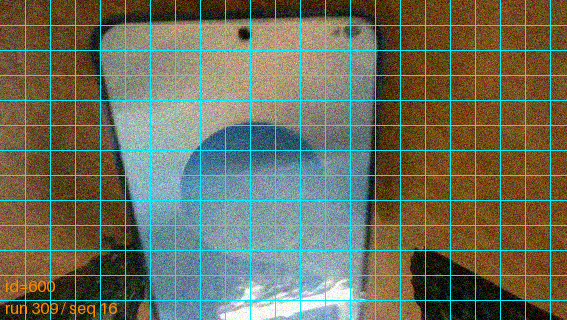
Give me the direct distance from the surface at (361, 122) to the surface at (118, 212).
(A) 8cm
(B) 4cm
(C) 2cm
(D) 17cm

(A)

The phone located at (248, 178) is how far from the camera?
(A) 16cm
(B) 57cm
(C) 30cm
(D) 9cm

(D)

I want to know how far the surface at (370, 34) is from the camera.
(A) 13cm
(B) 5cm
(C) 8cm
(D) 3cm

(C)

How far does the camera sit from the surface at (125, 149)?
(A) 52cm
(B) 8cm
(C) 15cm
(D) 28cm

(B)

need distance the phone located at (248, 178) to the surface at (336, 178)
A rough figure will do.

3cm

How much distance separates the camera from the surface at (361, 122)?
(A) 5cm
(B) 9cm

(B)

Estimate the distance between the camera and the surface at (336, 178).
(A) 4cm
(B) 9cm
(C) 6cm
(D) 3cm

(B)

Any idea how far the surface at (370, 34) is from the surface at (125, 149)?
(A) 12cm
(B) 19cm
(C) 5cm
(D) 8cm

(D)

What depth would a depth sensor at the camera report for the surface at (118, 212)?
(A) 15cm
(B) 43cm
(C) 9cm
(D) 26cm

(C)

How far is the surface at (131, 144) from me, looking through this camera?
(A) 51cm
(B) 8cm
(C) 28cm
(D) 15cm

(B)

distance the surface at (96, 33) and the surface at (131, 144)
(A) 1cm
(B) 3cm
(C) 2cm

(B)

